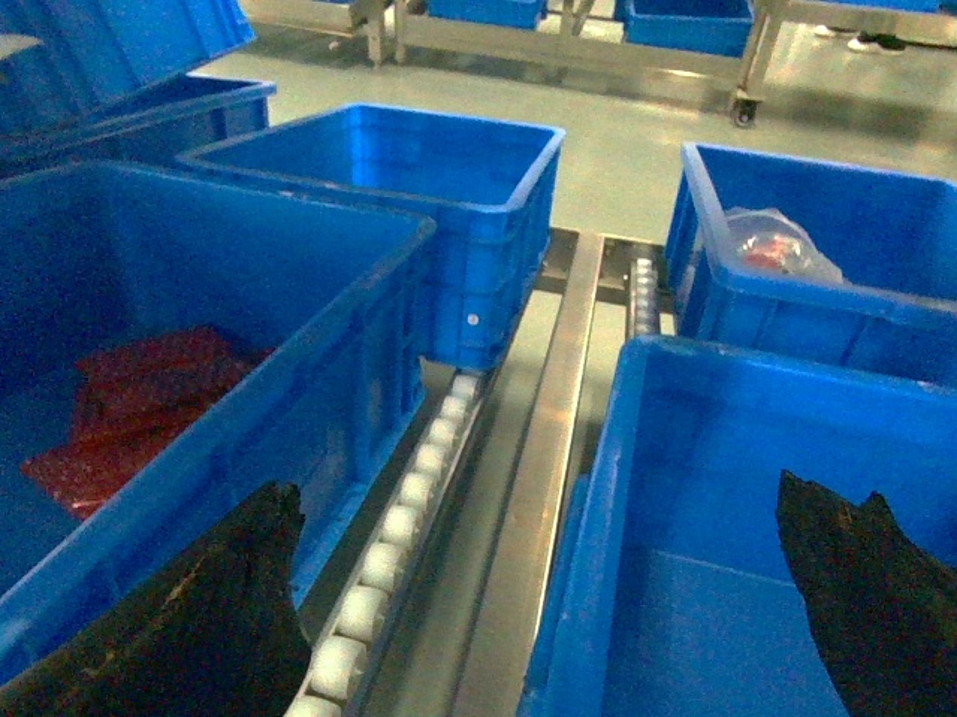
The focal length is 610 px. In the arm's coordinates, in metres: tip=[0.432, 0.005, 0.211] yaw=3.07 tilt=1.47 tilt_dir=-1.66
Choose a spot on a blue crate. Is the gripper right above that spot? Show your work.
Blue crate: pixel (676, 619)
Going straight down, the gripper lands: below the picture
Error right in the picture ≈ 0.121 m
Error up in the picture ≈ 0.138 m
Picture right, in the arm's axes = (cos(yaw), sin(yaw)) = (cos(3.07), sin(3.07)) = (-0.997, 0.072)
Picture up, in the arm's axes = (-sin(yaw), cos(yaw)) = (-0.072, -0.997)
Move = error right × picture right + error up × picture up = 0.121 × (-0.997, 0.072) + 0.138 × (-0.072, -0.997) = (-0.131, -0.129) m
New position = tip + move = (0.432, 0.005) + (-0.131, -0.129) = (0.301, -0.124) m
Length of the move = √((-0.131)² + (-0.129)²) = 0.184 m
Lined up (within 0.02 m)? 0.184 ≥ 0.02, so no
